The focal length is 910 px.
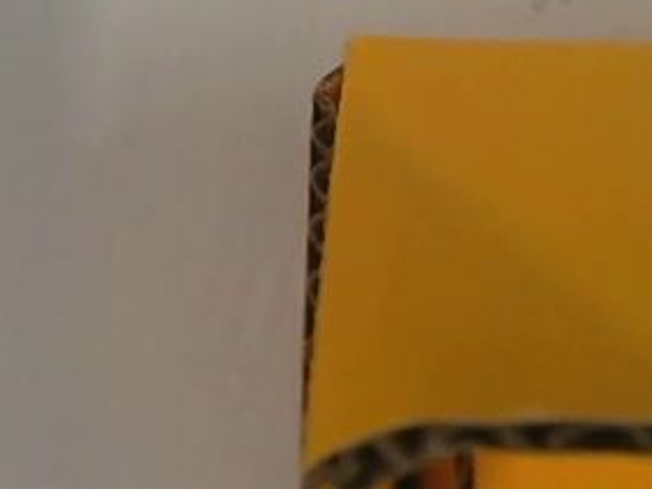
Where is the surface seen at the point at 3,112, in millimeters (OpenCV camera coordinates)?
(-36, -15, 105)

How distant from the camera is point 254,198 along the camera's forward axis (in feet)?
0.342

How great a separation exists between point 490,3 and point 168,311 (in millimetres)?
52

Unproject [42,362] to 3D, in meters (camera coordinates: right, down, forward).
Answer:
(-0.035, 0.015, 0.115)

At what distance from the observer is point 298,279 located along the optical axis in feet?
0.350

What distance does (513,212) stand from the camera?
2.81 inches

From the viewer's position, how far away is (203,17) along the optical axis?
0.098 meters

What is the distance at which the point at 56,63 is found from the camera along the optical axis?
0.102 metres

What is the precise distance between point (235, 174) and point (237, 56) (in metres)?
0.013

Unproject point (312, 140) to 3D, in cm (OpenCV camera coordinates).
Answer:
(-0.1, -1.1, 9.4)

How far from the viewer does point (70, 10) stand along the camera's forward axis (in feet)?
0.328

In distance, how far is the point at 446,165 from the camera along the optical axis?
75 mm

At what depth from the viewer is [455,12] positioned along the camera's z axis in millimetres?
95

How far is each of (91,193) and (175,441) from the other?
3.3 centimetres

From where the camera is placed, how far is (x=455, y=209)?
2.83 inches
